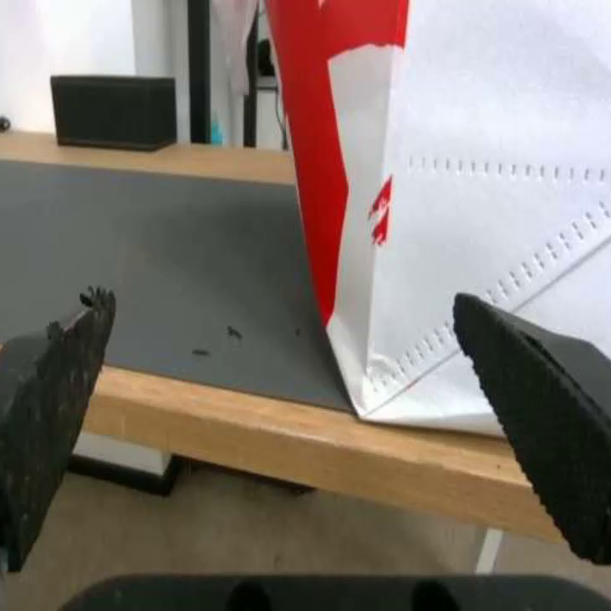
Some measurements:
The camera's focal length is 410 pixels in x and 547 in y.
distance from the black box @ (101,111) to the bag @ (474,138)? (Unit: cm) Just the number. 72.0
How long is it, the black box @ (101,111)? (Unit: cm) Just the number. 22.5
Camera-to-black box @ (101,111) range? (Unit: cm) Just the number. 75.4
